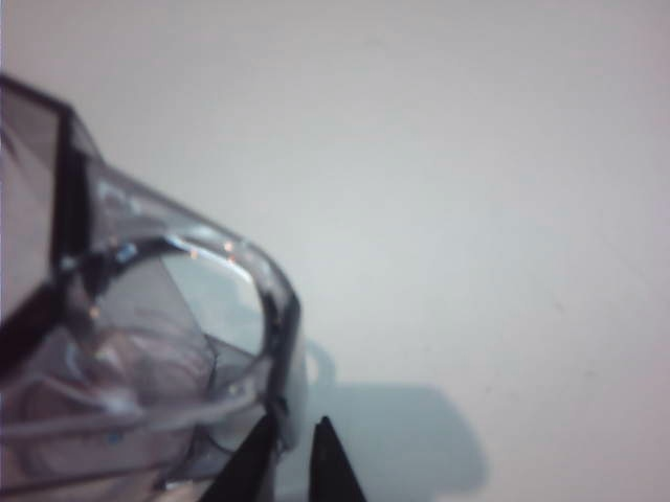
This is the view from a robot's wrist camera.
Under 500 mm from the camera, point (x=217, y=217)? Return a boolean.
True
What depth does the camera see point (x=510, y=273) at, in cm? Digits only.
17.3
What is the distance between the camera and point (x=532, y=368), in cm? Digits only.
15.5
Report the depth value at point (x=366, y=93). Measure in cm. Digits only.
22.3
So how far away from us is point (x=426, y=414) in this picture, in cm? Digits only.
14.9
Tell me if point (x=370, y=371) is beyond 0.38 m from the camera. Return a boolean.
False
